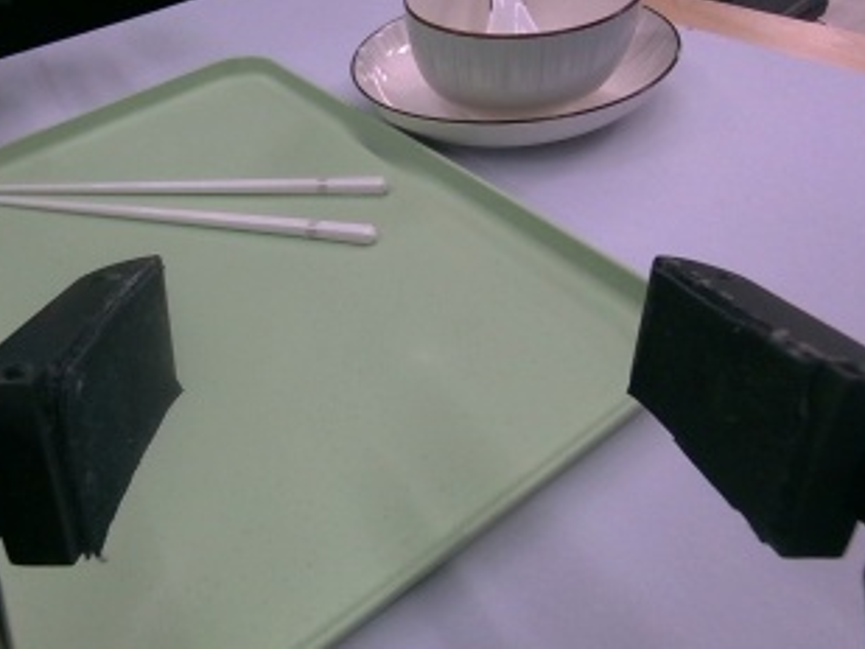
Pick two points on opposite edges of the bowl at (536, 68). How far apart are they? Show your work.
Physical size ~ 9.9 cm
Edges: (412, 43), (628, 43)
Apparent size = 628 - 412 = 216 px
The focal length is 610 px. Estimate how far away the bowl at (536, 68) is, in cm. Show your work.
Distance from the camera = focal length * physical size / apparent size = 610 * 9.9 / 216 = 28.0 cm
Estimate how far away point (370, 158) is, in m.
0.33
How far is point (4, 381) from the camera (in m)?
0.07
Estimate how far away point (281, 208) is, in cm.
31.4
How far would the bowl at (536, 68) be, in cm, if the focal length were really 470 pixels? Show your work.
Distance from the camera = focal length * physical size / apparent size = 470 * 9.9 / 216 = 21.5 cm
